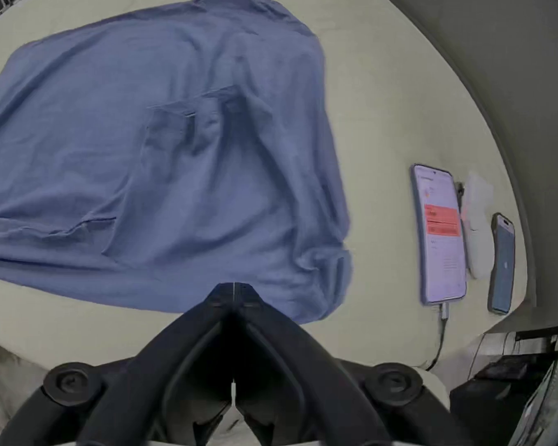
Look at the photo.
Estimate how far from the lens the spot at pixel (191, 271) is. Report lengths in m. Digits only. 0.191
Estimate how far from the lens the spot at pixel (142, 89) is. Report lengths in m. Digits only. 0.219
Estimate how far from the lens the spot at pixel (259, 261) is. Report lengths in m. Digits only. 0.205
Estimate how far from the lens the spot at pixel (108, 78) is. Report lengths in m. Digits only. 0.214
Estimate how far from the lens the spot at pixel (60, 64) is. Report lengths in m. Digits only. 0.203
